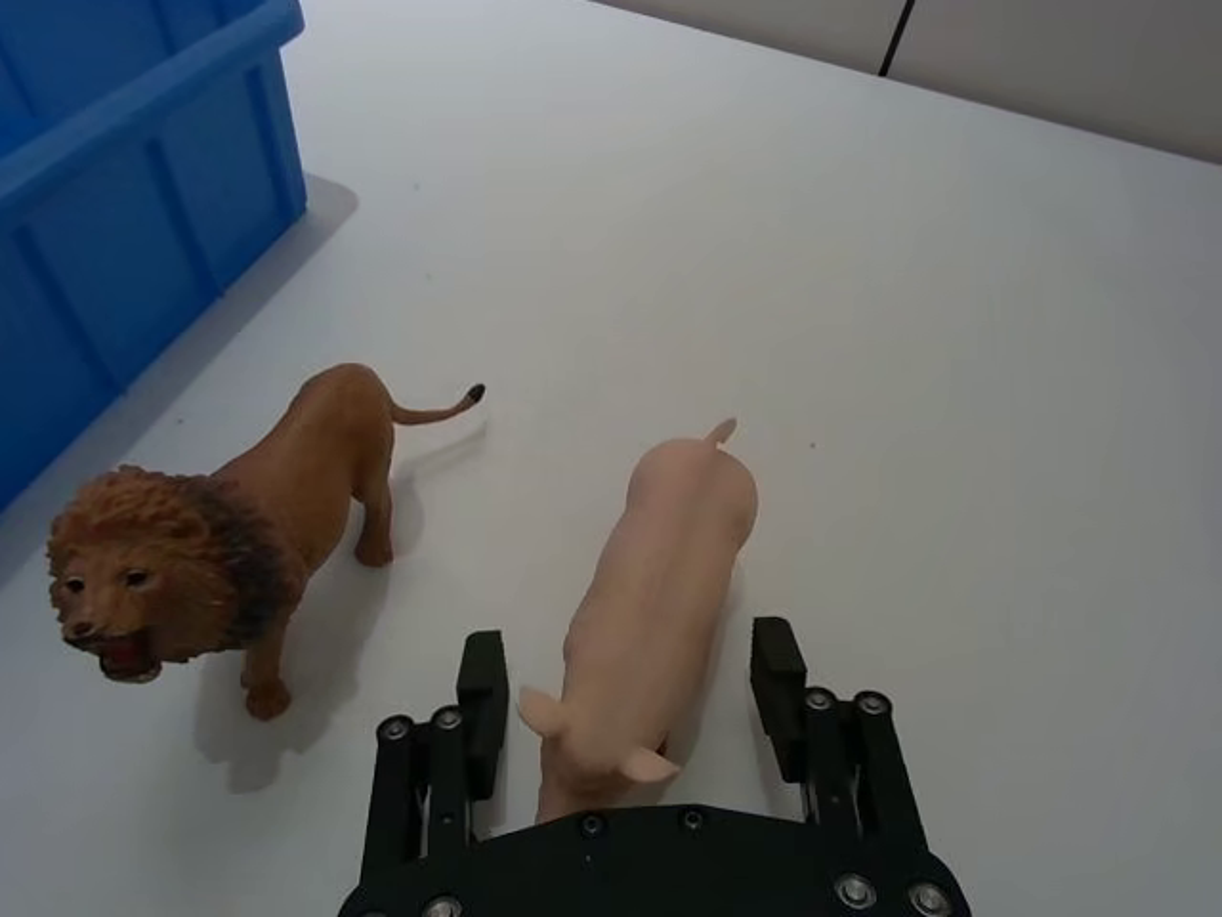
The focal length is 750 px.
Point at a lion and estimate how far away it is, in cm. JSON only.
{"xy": [212, 545], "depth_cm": 12.3}
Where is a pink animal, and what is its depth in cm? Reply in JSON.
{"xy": [659, 575], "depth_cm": 15.2}
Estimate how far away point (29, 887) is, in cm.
13.9
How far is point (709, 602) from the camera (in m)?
0.154
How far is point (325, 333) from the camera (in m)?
0.242
